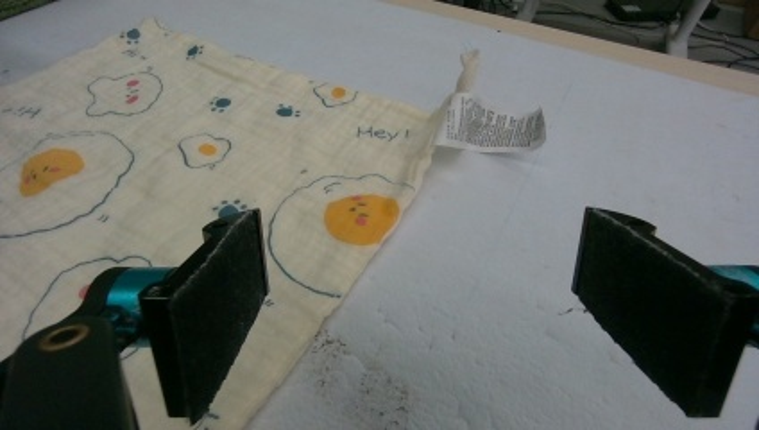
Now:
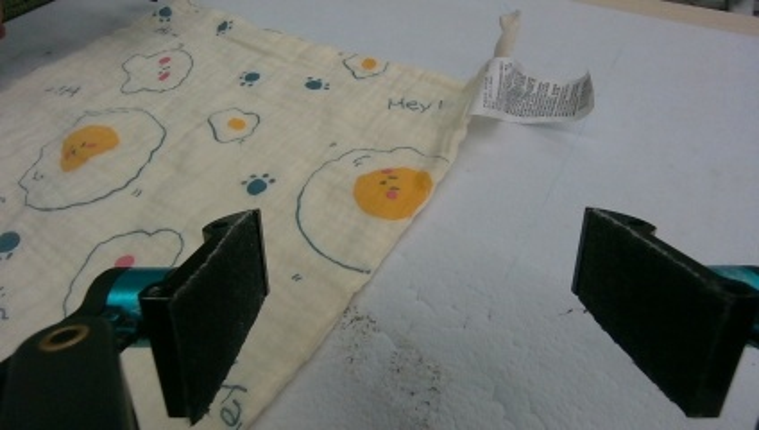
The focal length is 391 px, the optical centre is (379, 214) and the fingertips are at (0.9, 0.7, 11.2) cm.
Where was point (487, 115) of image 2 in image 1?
[450, 146]
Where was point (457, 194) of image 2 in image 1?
[423, 220]
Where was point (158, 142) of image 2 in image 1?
[126, 167]
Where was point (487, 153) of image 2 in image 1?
[450, 181]
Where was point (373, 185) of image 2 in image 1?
[343, 212]
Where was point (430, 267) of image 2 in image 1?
[398, 291]
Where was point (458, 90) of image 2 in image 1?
[423, 120]
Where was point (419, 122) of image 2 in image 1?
[387, 150]
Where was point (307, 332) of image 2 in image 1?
[279, 357]
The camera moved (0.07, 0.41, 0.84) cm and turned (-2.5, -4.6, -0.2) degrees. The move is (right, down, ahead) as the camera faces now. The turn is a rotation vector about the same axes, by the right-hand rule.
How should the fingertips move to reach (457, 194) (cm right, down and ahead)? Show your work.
Same point in image 1: (423, 220)
Lens distortion: small
Without the rotation = (423, 220) rotated by (2.5, 4.6, 0.2) degrees = (455, 203)
Parallax in y = 203 - 194 = 9 px, too small to triangulate
Estimated depth ≈ 18.3 cm
Right of the camera = (x - centre x) * depth / focal length = (457 - 379) * 18.3 / 391 = 3.7 cm
Down from the camera = (y - centre y) * depth / focal length = (194 - 214) * 18.3 / 391 = -0.9 cm
Offset = (right, down, depth) - fingertips = (3.7, -0.9, 18.3) - (0.9, 0.7, 11.2) = (2.8, -1.6, 7.1) cm
Is that point where the fingertips would close? no
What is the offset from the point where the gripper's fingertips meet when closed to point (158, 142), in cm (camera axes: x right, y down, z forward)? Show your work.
Same point in image 1: (126, 167)
Lens distortion: small
Without the rotation = (126, 167) rotated by (2.5, 4.6, 0.2) degrees = (167, 151)
Parallax in x = 167 - 158 = 9 px, too small to triangulate
Estimated depth ≈ 22.2 cm
Right of the camera ≈ -12.7 cm
Down from the camera ≈ -4.1 cm
Offset = (right, down, depth) - fingertips = (-12.7, -4.1, 22.2) - (0.9, 0.7, 11.2) = (-13.6, -4.8, 11.0) cm
Is that point where the fingertips would close? no
